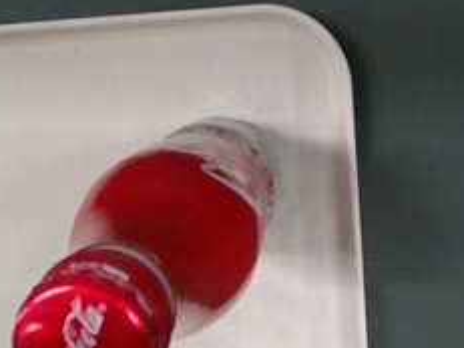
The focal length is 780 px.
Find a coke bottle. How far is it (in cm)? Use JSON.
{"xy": [173, 228], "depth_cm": 19.3}
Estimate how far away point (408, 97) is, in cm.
31.9
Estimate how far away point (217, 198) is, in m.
0.209
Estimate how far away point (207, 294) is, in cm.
19.7
